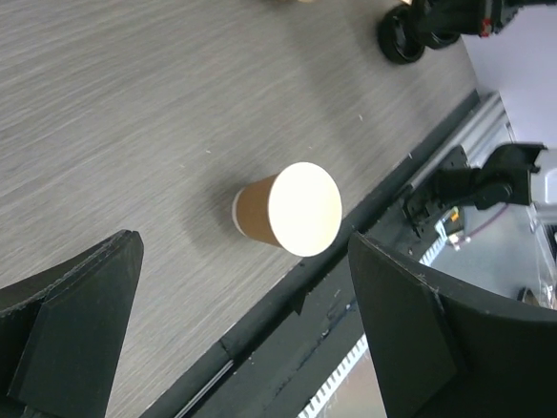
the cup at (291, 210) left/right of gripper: right
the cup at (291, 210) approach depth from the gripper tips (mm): 125
